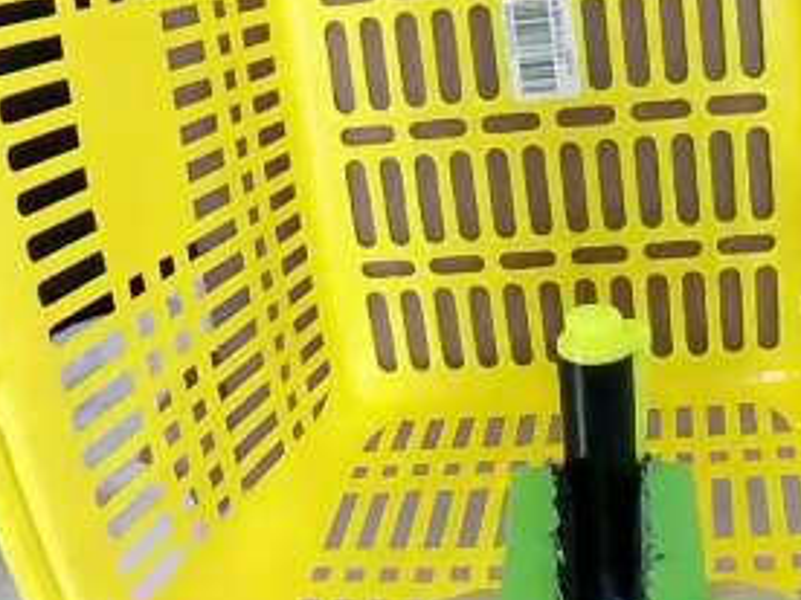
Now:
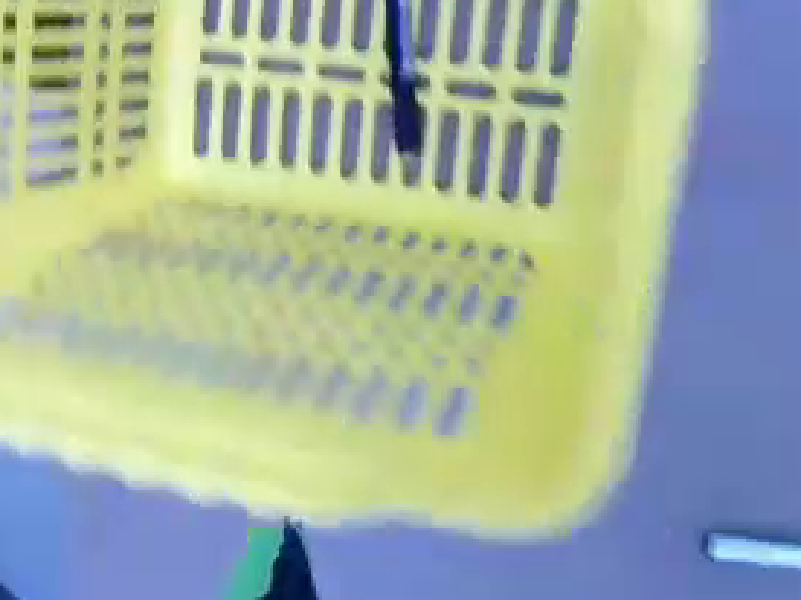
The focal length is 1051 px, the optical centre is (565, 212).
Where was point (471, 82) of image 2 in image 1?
[672, 242]
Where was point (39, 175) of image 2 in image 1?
[251, 473]
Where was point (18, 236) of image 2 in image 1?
[254, 549]
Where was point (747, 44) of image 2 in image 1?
out of view
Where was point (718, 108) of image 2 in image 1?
out of view
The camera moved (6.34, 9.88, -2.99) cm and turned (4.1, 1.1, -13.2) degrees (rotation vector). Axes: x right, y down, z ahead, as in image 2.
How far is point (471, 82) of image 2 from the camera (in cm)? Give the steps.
In image 1: (672, 242)
Lens distortion: small
Corrected for the turn = (672, 242) rotated by (-4.1, -1.1, 13.2) degrees = (634, 338)
Shift in y = 338 − 82 = 256 px
Pixels from centre = 338 − 212 = 126 px
Depth = (focal length × move down − pixels from centre × move ahead) / shift = (1051 × 9.88 − 126 × (-2.99)) / 256 = (10383.88 − (-376.74)) / 256 = 10760.62 / 256 = 42.0 cm
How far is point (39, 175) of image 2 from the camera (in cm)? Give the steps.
In image 1: (251, 473)
Lens distortion: too large to triangulate
Estimated depth ≈ 36.1 cm
